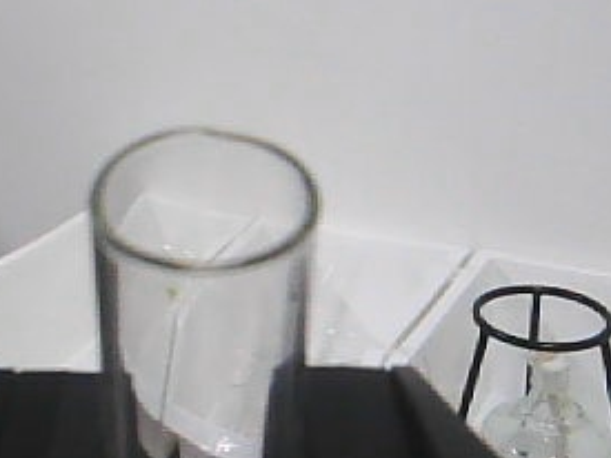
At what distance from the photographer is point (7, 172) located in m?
0.983

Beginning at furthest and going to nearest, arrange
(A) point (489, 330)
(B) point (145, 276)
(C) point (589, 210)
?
(C) point (589, 210) > (A) point (489, 330) > (B) point (145, 276)

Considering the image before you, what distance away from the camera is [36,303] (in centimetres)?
83.1

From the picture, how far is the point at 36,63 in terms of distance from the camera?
0.927 metres

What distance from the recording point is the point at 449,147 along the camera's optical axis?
2.623ft

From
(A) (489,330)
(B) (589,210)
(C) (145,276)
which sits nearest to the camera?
(C) (145,276)

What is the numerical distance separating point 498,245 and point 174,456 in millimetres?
723

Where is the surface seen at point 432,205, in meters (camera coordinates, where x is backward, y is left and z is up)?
(-0.822, -0.093, 0.018)

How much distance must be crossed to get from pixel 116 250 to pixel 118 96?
2.696 ft

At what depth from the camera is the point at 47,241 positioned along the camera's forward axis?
83.7cm

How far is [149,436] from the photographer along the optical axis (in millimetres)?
105

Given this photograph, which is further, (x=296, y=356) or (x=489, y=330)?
(x=489, y=330)

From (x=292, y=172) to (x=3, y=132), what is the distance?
90.2cm

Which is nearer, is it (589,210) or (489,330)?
(489,330)

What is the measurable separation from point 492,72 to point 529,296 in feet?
0.519

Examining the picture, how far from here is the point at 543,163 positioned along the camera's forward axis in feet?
2.545

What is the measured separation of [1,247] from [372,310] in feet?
1.236

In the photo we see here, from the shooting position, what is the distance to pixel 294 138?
84.7 centimetres

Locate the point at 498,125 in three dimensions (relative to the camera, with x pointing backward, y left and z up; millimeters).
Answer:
(-779, -134, 73)

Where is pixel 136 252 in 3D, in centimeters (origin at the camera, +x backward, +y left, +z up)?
(-10.3, 1.6, -0.2)

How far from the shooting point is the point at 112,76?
0.899 m

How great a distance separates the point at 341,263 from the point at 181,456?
0.755m
